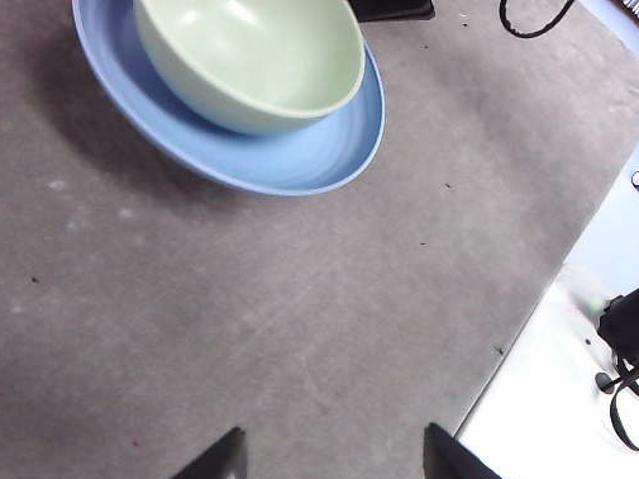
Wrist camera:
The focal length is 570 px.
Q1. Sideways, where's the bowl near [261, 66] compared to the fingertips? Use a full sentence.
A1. Taken left-right from the claw, the bowl is located 58 millimeters to the left.

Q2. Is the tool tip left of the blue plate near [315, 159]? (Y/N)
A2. N

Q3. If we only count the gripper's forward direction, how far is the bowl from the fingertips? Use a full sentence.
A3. Only counting the approach direction, the bowl is forward of the fingertip plane by 366 millimeters.

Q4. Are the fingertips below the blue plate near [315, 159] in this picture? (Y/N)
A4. Y.

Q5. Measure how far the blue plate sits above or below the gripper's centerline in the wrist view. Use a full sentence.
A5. On the wrist cam picture, the blue plate is away from where the fingers aim, vertically, by 23 millimeters up.

